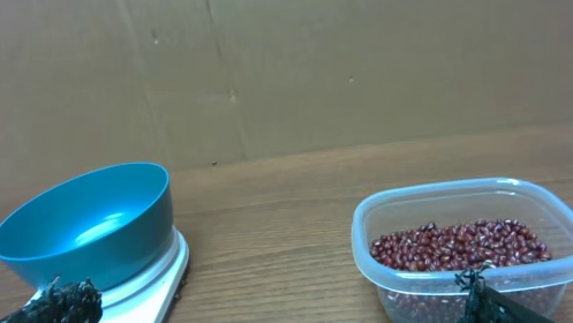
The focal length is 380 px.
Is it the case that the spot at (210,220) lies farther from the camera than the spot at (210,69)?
No.
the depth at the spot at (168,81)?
608 mm.
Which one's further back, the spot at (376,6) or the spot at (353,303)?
The spot at (376,6).
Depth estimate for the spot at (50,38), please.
600 mm.
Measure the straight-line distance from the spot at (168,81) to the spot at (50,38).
203 mm.
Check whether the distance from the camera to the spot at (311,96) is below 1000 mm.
Yes.
